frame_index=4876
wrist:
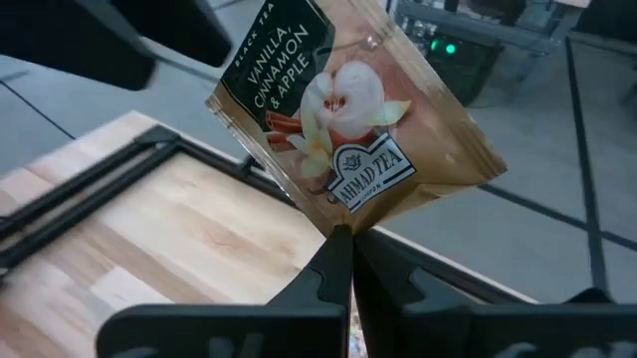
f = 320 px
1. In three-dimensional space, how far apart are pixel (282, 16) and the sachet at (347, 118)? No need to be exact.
38 mm.
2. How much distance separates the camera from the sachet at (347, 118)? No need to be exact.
102 mm.
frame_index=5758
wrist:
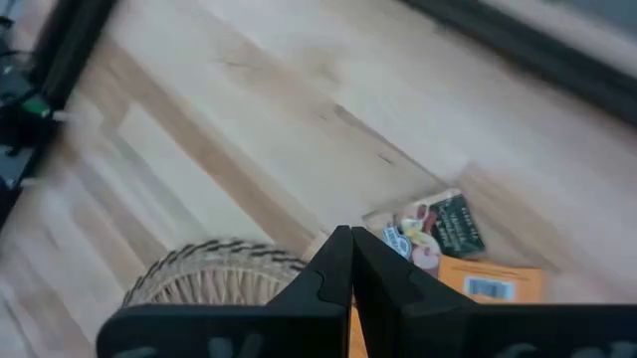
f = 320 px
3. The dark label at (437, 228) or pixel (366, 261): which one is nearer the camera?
Pixel (366, 261).
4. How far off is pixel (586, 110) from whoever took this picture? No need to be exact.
210 mm.
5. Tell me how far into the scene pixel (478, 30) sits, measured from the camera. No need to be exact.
226 mm.
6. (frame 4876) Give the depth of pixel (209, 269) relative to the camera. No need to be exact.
457 mm.
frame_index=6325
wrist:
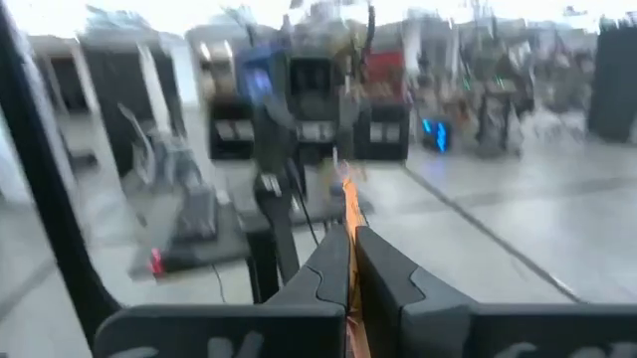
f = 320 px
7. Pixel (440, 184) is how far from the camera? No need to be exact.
3914 mm.
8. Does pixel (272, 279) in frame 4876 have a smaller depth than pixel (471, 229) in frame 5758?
No.
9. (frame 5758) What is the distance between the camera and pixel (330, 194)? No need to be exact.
274 mm.
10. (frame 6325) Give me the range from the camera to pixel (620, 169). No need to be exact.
4042 mm.
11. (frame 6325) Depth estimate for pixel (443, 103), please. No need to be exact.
4969 mm.
